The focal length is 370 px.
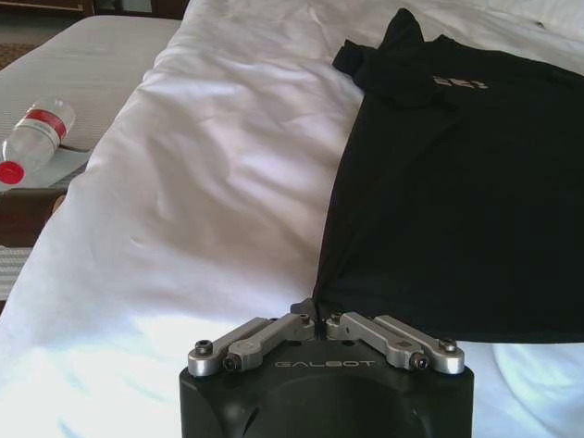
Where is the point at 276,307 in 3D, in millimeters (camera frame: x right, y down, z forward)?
(-10, 58, 235)

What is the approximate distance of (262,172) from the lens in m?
0.339

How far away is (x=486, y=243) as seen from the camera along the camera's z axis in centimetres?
30.4

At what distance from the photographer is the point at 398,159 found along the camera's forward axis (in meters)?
0.360

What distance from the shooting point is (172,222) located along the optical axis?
272 millimetres

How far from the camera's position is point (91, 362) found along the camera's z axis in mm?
206

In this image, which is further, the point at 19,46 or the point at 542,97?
the point at 19,46

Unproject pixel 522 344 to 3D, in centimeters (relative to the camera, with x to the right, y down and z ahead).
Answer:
(15.8, 8.6, 24.5)

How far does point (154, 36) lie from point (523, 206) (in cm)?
134.3

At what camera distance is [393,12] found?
1.037 m

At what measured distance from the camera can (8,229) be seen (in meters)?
0.308

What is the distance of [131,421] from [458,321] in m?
0.215

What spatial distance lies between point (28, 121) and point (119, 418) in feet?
1.845

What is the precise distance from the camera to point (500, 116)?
0.472m

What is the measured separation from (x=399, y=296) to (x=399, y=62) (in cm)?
40.4

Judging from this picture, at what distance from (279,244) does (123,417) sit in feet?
0.484

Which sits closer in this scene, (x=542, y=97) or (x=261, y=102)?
(x=261, y=102)

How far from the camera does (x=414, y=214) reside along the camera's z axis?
12.49 inches

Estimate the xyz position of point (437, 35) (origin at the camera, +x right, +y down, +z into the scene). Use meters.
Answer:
(0.330, -0.416, 0.826)

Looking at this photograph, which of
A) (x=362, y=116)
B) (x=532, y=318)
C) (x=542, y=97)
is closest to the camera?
(x=532, y=318)

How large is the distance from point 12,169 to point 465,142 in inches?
24.25

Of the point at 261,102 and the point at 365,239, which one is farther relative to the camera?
the point at 261,102

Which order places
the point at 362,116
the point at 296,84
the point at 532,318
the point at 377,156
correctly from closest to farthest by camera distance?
the point at 532,318
the point at 377,156
the point at 362,116
the point at 296,84
